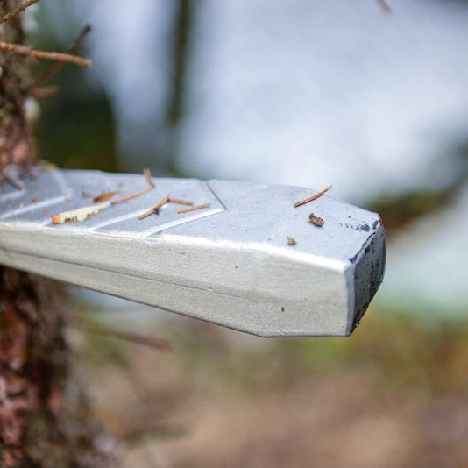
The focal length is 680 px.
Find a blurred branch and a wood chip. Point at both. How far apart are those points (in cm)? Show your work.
Blurred branch: pixel (61, 63), depth ≈ 26.4 cm
Wood chip: pixel (78, 214), depth ≈ 21.3 cm
Offset in the image plane ≈ 6.2 cm
Depth offset = 26.4 - 21.3 = 5.1 cm
Straight-line distance = √(offset in the image plane² + depth offset²) = √(6.2² + 5.1²) = 8.0 cm
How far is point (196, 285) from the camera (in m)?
0.194
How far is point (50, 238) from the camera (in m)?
0.209
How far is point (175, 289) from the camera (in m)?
0.199
